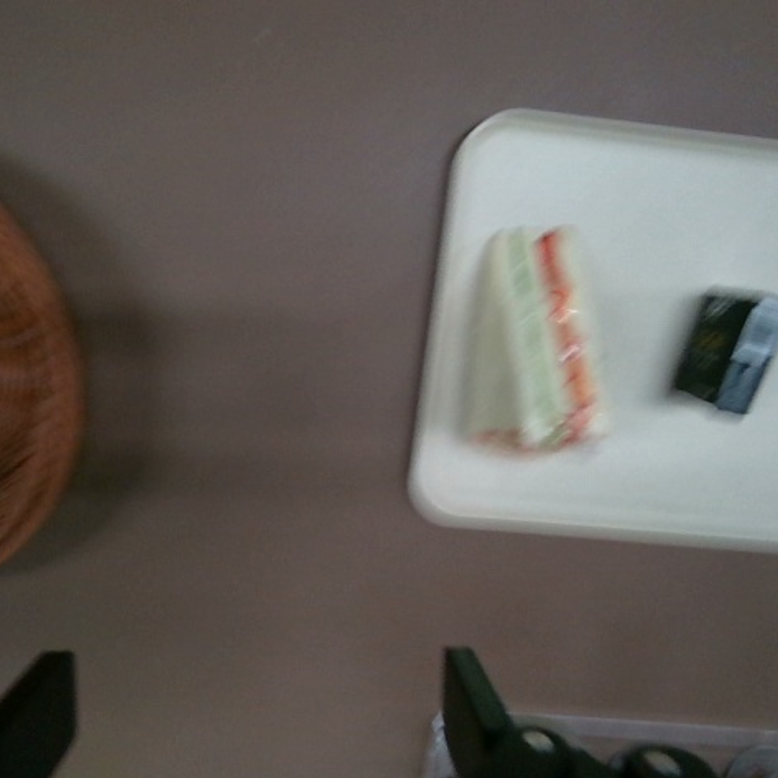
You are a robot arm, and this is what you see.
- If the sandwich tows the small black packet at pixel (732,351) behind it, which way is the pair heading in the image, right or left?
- left
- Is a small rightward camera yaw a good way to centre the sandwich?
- yes
